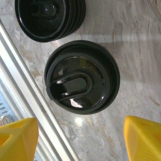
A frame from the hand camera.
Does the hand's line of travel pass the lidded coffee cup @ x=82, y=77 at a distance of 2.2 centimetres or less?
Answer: Yes.
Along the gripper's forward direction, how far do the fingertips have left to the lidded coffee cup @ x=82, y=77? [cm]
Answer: ~7.6 centimetres.
